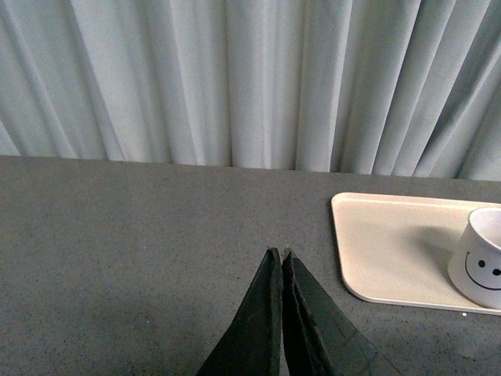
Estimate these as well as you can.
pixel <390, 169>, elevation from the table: 1.7 cm
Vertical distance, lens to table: 29.2 cm
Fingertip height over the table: 22.2 cm
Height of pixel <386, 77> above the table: 19.7 cm
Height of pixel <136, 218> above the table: 0.0 cm
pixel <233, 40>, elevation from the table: 24.7 cm
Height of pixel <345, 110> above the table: 12.7 cm
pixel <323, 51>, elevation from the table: 23.2 cm
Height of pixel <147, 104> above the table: 12.5 cm
